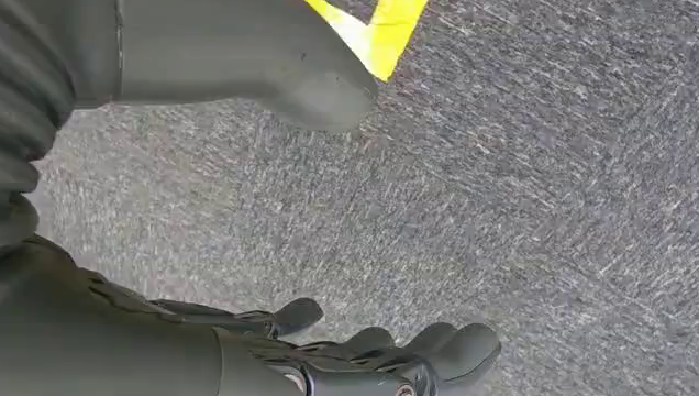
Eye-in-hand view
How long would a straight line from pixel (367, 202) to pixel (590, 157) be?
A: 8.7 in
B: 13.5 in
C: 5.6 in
B
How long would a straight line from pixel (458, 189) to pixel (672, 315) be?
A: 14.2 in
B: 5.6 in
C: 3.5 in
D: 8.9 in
A
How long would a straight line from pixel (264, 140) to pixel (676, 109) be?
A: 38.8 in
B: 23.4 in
B
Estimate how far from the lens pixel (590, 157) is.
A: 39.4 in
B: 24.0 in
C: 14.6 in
B
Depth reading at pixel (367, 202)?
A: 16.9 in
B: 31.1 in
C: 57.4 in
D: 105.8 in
B
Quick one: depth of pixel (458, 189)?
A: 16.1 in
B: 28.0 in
B
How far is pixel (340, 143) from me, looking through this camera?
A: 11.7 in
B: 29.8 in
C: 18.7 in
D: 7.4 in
B
